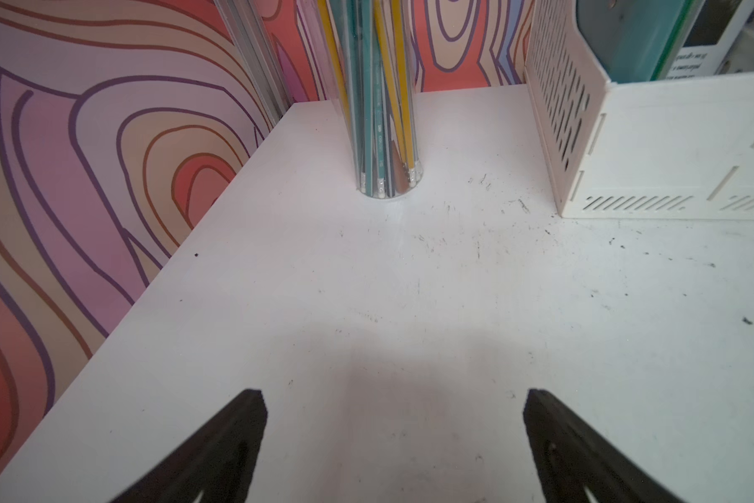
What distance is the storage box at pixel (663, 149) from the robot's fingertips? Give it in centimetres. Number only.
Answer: 20.1
